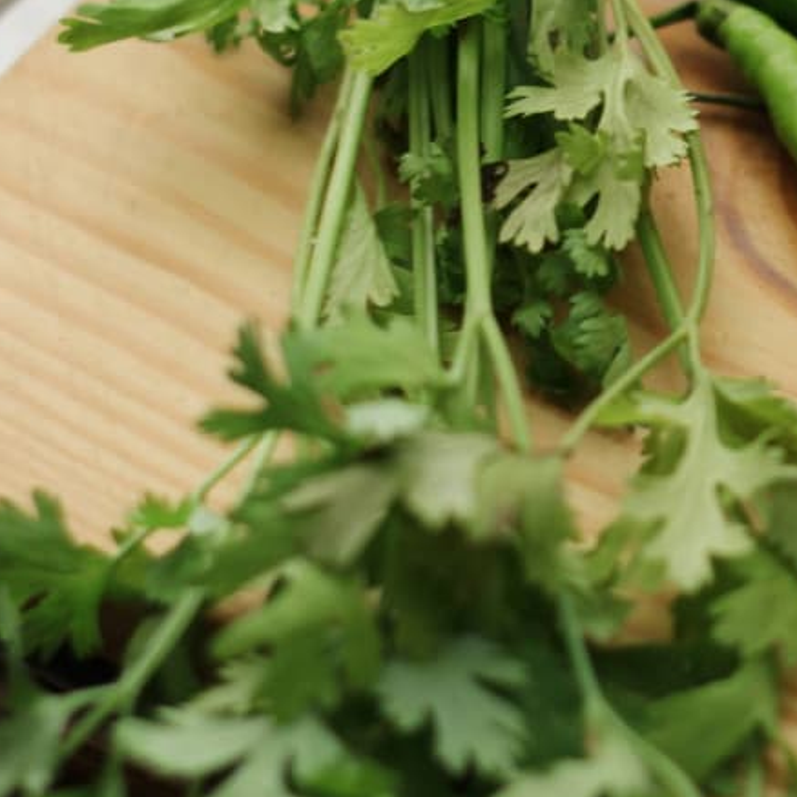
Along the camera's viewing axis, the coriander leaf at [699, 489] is 356mm out.
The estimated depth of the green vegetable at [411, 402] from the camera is 366mm.
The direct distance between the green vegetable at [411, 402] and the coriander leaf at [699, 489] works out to 34mm.
